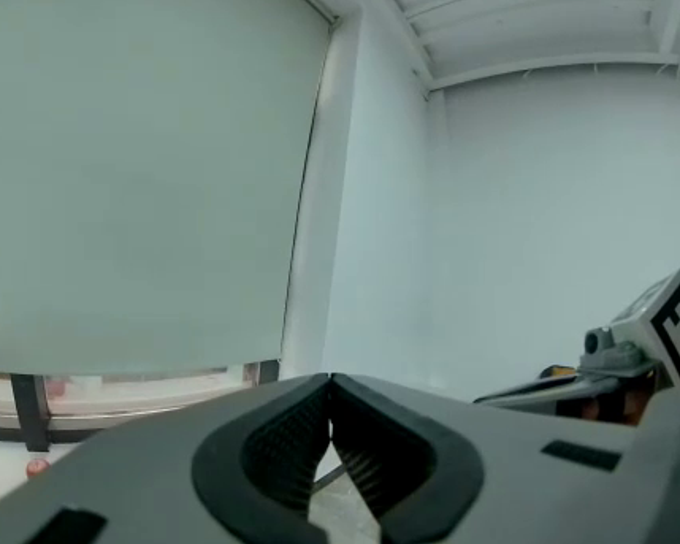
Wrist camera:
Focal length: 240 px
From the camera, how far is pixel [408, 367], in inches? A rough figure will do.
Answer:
roughly 60 in
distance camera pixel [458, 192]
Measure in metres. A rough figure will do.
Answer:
roughly 1.58 m
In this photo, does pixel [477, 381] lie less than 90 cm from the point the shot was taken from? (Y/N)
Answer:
N
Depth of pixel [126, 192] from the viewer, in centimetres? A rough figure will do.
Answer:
roughly 49 cm
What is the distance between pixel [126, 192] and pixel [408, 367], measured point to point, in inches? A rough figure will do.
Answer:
roughly 67 in
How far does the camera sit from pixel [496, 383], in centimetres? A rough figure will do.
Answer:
roughly 134 cm
